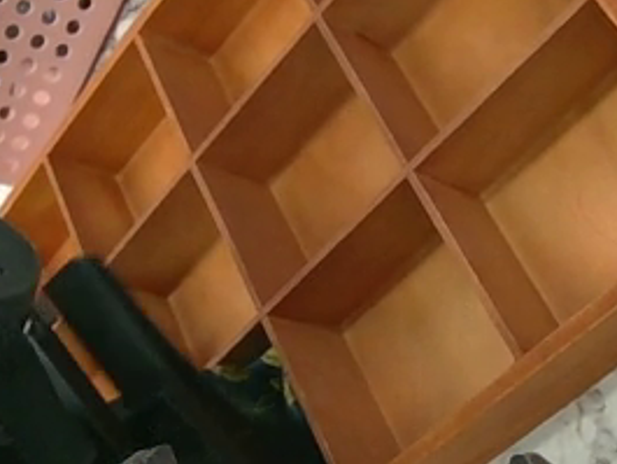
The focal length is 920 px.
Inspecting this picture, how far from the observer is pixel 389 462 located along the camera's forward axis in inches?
12.09

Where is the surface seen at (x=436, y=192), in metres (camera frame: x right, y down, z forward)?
(0.046, -0.014, 0.328)

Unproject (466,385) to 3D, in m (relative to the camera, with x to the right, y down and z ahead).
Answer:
(0.061, 0.059, 0.345)

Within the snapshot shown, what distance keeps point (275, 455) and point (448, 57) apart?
0.174 metres

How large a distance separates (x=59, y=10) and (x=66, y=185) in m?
0.106

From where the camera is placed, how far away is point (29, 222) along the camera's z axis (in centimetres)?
51.5

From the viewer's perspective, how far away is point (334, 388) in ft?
1.141

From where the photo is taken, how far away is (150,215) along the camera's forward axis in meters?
0.422

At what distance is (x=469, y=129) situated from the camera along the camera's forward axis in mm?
321

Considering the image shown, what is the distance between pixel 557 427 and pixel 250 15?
0.254 meters

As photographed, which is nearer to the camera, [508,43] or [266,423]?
[266,423]

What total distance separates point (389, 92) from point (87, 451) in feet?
0.616

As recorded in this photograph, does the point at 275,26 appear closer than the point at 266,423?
No

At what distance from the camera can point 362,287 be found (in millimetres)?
373

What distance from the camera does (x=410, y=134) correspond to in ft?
1.148

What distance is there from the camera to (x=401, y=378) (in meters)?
0.365

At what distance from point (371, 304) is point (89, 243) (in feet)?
0.513

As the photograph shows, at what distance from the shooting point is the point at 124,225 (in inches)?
19.12

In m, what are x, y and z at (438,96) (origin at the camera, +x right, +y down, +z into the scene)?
(0.053, -0.054, 0.378)

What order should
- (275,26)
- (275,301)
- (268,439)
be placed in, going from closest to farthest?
1. (268,439)
2. (275,301)
3. (275,26)

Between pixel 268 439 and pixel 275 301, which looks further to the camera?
pixel 275 301

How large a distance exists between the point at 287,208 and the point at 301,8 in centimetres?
9.5

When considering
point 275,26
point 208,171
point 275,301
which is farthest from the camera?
point 275,26
